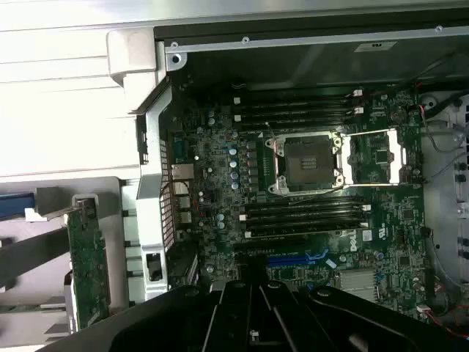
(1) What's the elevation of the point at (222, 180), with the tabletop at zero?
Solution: 1.7 centimetres.
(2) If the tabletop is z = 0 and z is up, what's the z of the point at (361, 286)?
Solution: 2.0 centimetres.
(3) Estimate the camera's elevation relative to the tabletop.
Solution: 36.8 centimetres.
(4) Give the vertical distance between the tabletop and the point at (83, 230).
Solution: 6.3 centimetres.
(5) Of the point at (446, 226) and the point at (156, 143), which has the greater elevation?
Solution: The point at (156, 143).
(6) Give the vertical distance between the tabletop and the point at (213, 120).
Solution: 2.4 centimetres.
